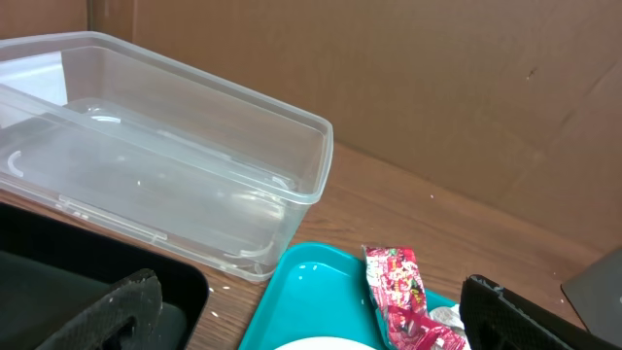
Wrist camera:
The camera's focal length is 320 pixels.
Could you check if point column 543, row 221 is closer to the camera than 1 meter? Yes.
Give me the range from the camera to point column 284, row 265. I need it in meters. Roughly 0.305 meters from the viewpoint.
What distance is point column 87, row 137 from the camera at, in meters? It's roughly 0.248 meters from the lens.
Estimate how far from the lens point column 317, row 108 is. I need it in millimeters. Approximately 612 millimeters.
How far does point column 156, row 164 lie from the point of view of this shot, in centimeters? 25.0 centimeters, roughly.
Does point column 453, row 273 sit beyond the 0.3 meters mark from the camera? Yes.
